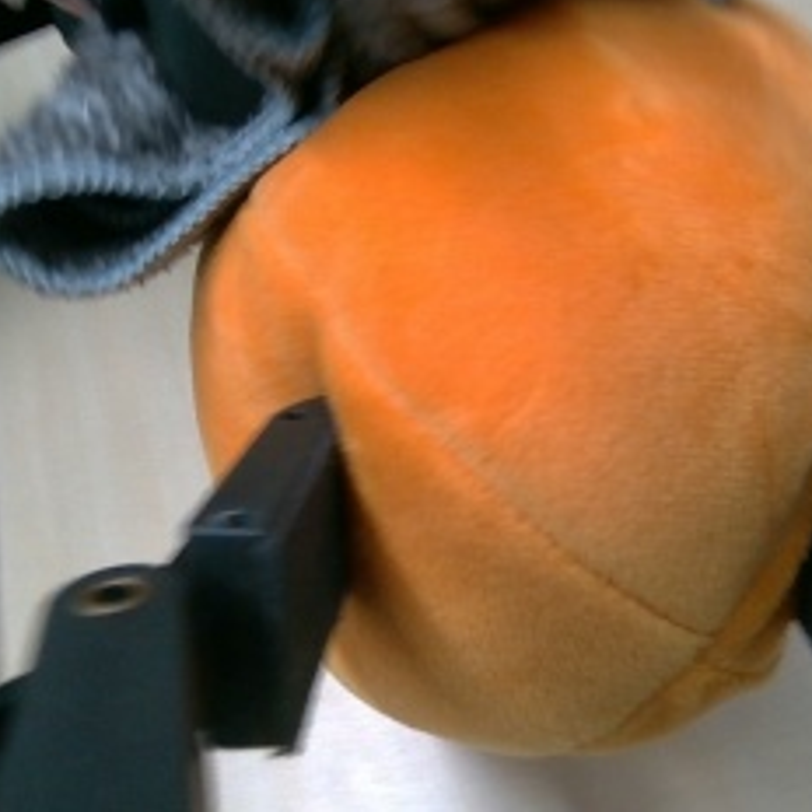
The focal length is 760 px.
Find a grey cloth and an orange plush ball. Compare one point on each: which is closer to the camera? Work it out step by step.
Grey cloth: at (117, 180), depth ≈ 10.1 cm
Orange plush ball: at (565, 257), depth ≈ 7.3 cm
Compare the depths: 7.3 < 10.1
Answer: orange plush ball
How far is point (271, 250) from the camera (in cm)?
10.0
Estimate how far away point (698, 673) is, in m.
0.078
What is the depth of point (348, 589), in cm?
8.9
